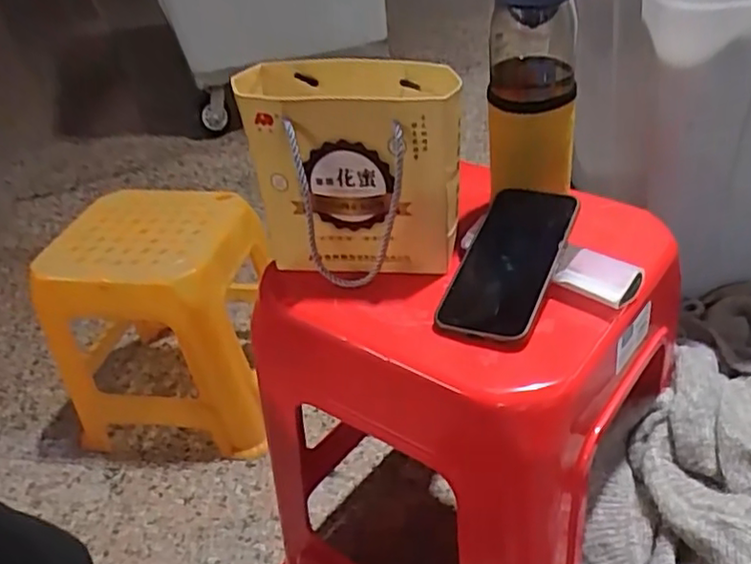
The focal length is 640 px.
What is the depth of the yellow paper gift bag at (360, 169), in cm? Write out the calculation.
Edge pixels: (231, 91), (461, 91)
Actual span ≈ 19.2 cm
Apparent span = 461 - 231 = 230 px
Depth = focal length · actual span / apparent span = 640 · 19.2 / 230 = 53.4 cm
